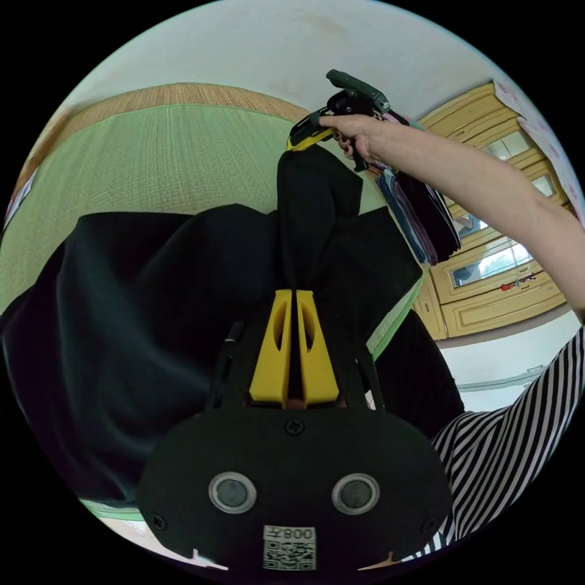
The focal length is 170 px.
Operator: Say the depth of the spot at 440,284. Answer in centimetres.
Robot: 123.9 centimetres
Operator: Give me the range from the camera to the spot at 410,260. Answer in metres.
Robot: 0.531 metres
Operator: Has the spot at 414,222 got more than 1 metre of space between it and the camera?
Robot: no
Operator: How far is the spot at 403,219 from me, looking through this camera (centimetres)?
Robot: 62.7 centimetres
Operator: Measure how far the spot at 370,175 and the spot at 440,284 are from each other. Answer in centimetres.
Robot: 123.1 centimetres
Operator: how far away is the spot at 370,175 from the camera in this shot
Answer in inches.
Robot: 25.7 inches
